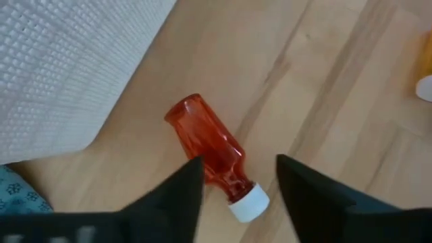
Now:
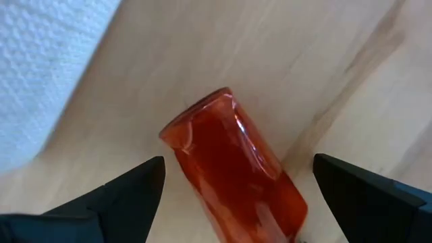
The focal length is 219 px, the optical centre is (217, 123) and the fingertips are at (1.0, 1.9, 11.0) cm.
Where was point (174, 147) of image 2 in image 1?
[173, 124]
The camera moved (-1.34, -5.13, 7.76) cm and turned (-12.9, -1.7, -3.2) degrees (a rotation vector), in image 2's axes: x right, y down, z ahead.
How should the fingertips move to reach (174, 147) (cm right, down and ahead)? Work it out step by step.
In image 1: (173, 124)
Lens distortion: small
Corrected for the turn = (173, 124) rotated by (12.9, 1.7, 3.2) degrees = (180, 72)
Disparity in y = 72 - 147 = -75 px
Pixels from centre = 72 - 123 = -51 px
Depth = (focal length * move down - pixels from centre * move ahead) / disparity = (219 * (-5.13) - (-51) * 7.76) / (-75) = (-1123.47 - (-395.76)) / (-75) = -727.71 / (-75) = 9.7 cm
Right of the camera = (x - centre x) * depth / focal length = (174 - 217) * 9.7 / 219 = -1.9 cm
Down from the camera = (y - centre y) * depth / focal length = (147 - 123) * 9.7 / 219 = 1.1 cm
Offset = (right, down, depth) - fingertips = (-1.9, 1.1, 9.7) - (1.0, 1.9, 11.0) = (-2.9, -0.8, -1.3) cm
Would closing now pinch that exact spot? maybe
